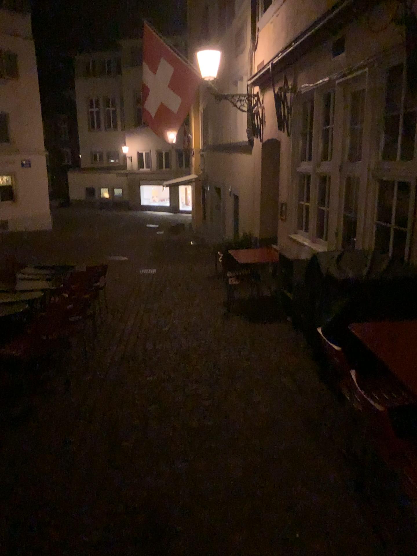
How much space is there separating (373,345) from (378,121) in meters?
2.97

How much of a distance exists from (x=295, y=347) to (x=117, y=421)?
85.1 inches

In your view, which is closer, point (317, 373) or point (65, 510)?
point (65, 510)

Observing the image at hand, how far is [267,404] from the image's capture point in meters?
3.49

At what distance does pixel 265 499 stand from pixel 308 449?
56 cm

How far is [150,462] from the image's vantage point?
2770 millimetres

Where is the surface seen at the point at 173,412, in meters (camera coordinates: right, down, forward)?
(-0.25, 1.03, 3.40)

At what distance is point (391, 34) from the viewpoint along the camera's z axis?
4230mm

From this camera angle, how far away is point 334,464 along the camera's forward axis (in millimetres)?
2674

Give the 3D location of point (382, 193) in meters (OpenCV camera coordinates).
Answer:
(1.75, -0.79, 4.64)

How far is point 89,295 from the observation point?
15.1ft

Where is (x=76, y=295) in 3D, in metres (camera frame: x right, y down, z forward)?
(-1.30, 0.23, 4.55)

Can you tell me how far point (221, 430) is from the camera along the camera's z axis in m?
3.11

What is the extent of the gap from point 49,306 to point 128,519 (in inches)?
75.3

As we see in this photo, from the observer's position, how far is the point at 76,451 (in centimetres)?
293

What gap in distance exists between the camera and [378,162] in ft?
15.3

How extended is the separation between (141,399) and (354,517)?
1.88 metres

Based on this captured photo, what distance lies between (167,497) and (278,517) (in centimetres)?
58

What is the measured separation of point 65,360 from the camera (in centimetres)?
445
